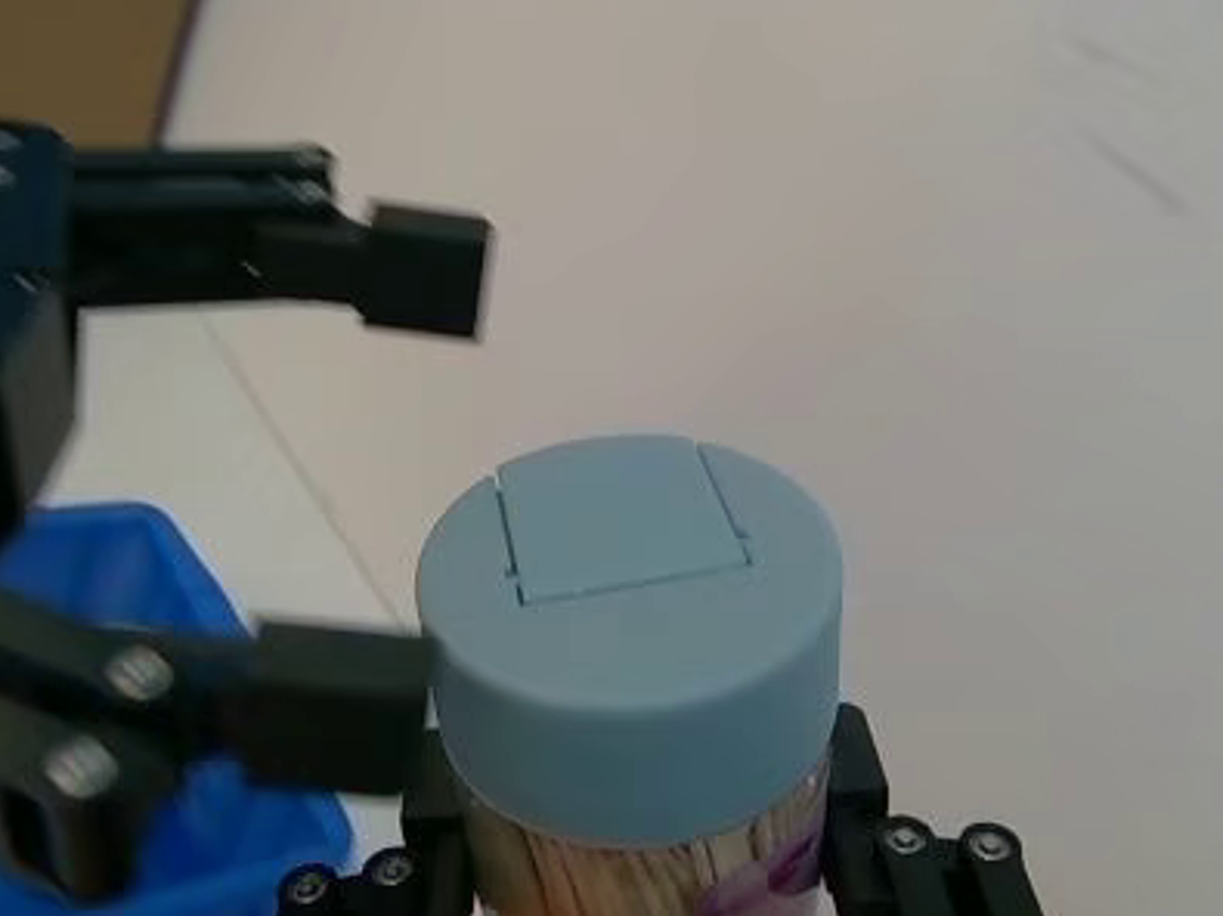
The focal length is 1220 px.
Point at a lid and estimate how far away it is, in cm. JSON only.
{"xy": [630, 595], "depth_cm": 12.5}
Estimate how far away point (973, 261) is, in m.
0.373
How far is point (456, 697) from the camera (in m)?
0.123
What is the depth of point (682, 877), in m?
0.130
